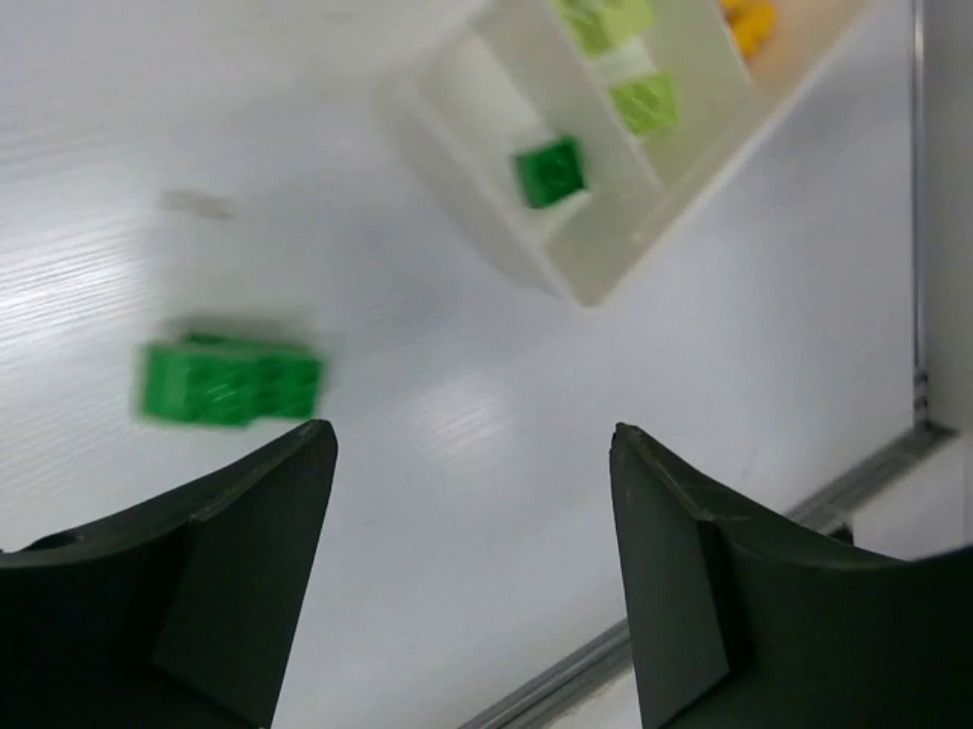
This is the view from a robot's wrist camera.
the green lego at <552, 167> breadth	3.7 cm
